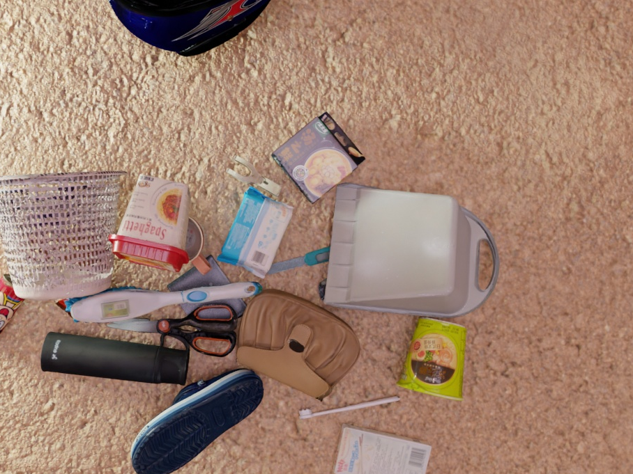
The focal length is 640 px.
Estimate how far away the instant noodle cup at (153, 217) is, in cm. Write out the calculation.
Edges: (148, 175), (148, 266)
Actual span across the view ≈ 13.8 cm
Span in the image = 266 − 175 = 91 px
Distance = focal length × actual span / span in the image = 640 × 13.8 / 91 = 97.1 cm
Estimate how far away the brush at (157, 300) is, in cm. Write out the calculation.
Edges: (70, 313), (258, 282)
Actual span across the view ≈ 31.6 cm
Span in the image = √((258 − 70)² + (313 − 282)²) = 191 px
Distance = focal length × actual span / span in the image = 640 × 31.6 / 191 = 105.9 cm
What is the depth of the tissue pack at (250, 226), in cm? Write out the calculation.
Edges: (270, 198), (242, 267)
Actual span across the view ≈ 12.7 cm
Span in the image = √((270 − 242)² + (267 − 198)²) = 74 px
Distance = focal length × actual span / span in the image = 640 × 12.7 / 74 = 109.8 cm
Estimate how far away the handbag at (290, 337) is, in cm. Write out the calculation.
Edges: (241, 318), (353, 366)
Actual span across the view ≈ 20.5 cm
Span in the image = √((353 − 241)² + (366 − 318)²) = 122 px
Distance = focal length × actual span / span in the image = 640 × 20.5 / 122 = 107.5 cm
